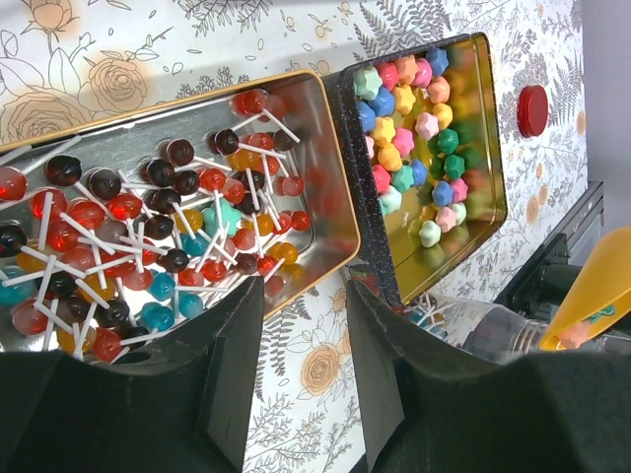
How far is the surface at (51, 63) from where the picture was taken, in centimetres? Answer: Its depth is about 17.7 centimetres.
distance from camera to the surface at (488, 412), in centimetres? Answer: It's about 4.0 centimetres away.
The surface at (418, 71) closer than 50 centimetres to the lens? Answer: yes
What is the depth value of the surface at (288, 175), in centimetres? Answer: 25.7 centimetres or so.
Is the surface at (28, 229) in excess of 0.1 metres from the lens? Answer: yes
